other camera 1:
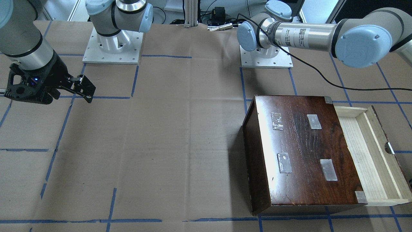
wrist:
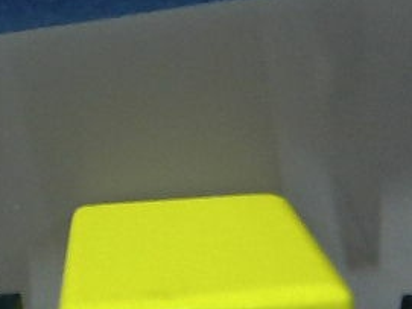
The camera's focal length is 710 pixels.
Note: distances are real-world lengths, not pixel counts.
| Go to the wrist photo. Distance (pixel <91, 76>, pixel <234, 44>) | 3.4 cm |
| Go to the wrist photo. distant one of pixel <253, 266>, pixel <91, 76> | Pixel <91, 76> |
